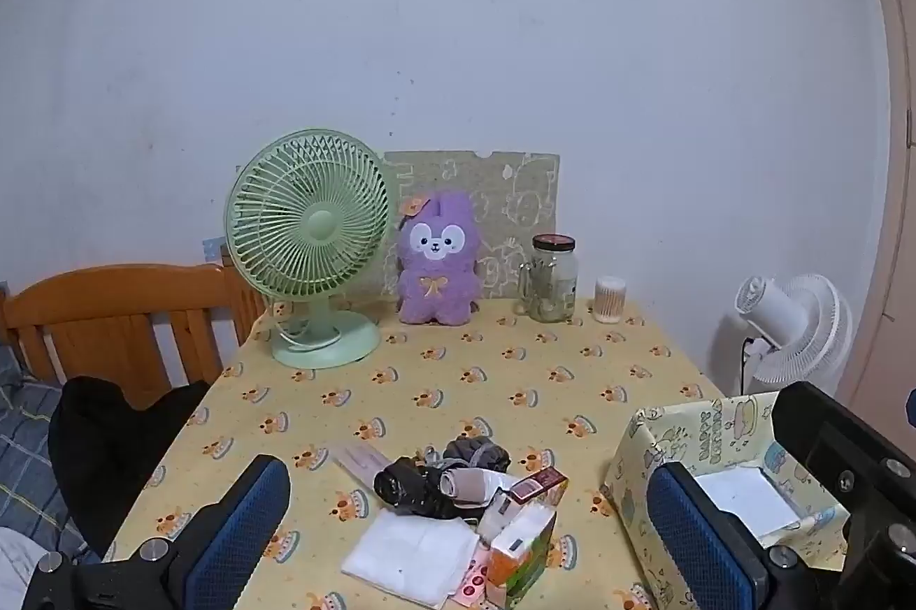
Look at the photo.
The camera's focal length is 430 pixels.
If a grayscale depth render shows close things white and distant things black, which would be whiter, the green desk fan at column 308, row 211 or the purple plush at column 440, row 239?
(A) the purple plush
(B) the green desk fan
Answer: B
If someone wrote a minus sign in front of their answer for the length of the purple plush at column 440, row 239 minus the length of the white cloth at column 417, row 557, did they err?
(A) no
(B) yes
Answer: B
